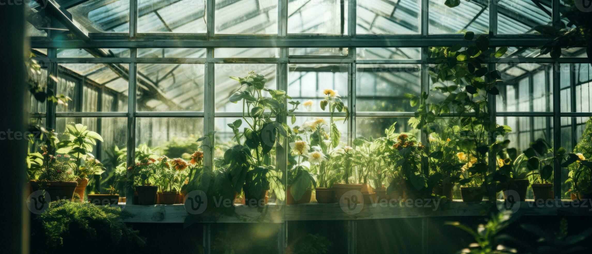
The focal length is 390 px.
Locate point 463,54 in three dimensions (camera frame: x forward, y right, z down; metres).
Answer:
(3.90, 1.69, -0.73)

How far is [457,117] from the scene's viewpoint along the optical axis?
164 inches

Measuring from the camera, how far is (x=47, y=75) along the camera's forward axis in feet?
13.8

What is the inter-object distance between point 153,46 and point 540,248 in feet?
12.9

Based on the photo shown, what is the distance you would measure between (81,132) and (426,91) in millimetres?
3741

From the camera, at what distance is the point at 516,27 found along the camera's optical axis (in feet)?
14.3

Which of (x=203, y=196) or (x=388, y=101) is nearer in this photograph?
(x=203, y=196)

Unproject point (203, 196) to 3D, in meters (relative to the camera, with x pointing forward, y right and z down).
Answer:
(3.61, -0.87, 0.65)

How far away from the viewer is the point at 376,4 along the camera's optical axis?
4.41 m

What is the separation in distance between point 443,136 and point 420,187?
74 cm

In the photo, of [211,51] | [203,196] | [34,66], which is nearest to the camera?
[34,66]

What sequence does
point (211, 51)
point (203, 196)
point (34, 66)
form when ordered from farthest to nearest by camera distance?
point (211, 51)
point (203, 196)
point (34, 66)

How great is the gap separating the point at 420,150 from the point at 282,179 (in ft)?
4.64

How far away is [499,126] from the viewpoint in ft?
12.4

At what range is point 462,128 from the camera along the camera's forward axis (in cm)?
413

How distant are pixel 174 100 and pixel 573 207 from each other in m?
4.29

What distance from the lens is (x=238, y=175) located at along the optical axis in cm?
360

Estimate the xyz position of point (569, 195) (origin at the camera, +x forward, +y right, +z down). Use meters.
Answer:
(4.16, 2.94, 0.74)

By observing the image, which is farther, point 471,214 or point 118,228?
point 471,214

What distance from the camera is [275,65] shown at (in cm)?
427

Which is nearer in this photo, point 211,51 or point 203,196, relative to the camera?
point 203,196

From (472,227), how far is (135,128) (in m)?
3.72

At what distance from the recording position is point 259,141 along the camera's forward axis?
3.67 m
